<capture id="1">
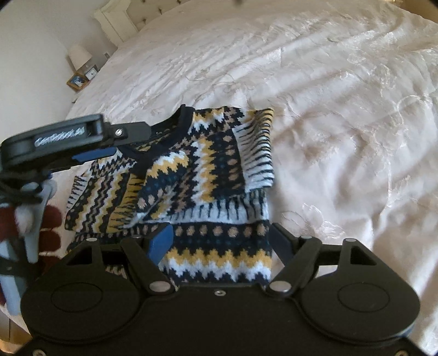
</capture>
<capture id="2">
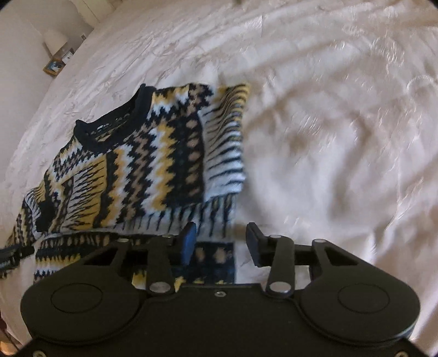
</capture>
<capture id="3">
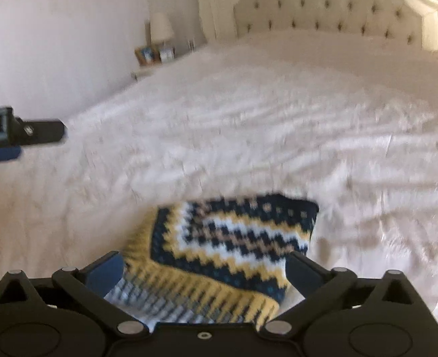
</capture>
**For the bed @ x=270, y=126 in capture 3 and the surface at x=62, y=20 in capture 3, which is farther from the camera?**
The surface at x=62, y=20 in capture 3

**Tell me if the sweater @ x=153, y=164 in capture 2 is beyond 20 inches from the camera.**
No

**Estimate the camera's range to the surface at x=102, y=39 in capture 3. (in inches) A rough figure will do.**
About 61 inches

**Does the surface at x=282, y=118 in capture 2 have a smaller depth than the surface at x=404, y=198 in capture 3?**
Yes

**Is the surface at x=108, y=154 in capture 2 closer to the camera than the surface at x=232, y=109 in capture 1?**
Yes

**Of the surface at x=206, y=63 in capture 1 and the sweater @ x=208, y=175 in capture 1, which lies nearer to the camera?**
The sweater @ x=208, y=175 in capture 1

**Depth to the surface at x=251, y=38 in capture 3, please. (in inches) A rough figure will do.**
About 58 inches

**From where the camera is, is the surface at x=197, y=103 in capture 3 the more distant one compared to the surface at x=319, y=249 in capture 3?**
Yes

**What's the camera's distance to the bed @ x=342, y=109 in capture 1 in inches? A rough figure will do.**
About 10 inches

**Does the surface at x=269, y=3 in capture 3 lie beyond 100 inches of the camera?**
No

